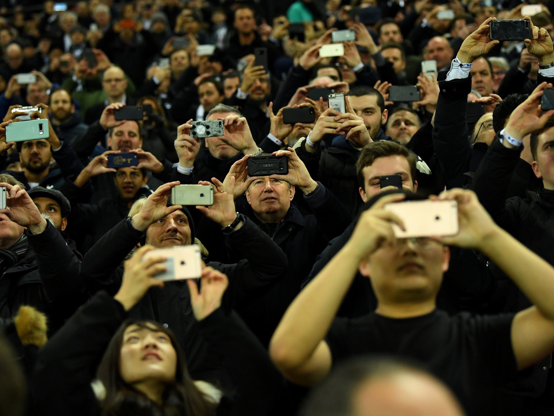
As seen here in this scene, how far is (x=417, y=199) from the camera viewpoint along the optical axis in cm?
508

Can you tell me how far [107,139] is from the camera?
1448cm

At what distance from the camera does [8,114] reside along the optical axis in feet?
32.6

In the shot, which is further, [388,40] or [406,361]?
[388,40]

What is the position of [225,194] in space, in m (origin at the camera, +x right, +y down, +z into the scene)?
(-0.24, -0.07, 7.24)

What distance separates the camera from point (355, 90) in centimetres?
1084

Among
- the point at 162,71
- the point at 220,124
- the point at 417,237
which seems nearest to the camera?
the point at 417,237

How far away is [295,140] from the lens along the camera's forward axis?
11265mm

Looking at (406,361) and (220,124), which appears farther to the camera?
(220,124)

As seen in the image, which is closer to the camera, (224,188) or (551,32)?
(224,188)

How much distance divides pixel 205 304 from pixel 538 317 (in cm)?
119

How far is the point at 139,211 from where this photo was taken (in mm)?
7497

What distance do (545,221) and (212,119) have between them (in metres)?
4.69

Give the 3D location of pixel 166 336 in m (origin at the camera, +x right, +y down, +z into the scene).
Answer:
(-0.41, 0.48, 5.68)

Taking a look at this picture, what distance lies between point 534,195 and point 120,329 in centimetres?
220

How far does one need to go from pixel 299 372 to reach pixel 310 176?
3.74 metres

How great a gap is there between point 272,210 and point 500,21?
1670 millimetres

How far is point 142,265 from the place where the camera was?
5.29 m

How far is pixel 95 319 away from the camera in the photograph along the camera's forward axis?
5356mm

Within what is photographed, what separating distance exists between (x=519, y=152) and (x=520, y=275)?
188 cm

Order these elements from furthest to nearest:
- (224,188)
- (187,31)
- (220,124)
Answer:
(187,31), (220,124), (224,188)

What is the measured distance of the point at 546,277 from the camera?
461cm

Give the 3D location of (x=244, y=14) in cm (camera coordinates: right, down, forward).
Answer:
(-39, -234, 1843)
